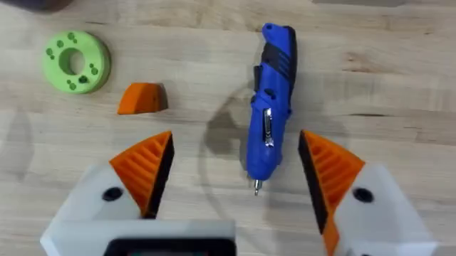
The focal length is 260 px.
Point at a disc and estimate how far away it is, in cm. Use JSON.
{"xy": [75, 60], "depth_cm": 37.6}
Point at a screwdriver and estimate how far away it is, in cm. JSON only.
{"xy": [273, 107], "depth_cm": 32.6}
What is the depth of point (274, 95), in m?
0.326
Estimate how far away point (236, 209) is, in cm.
38.3
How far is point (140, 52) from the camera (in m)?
0.372
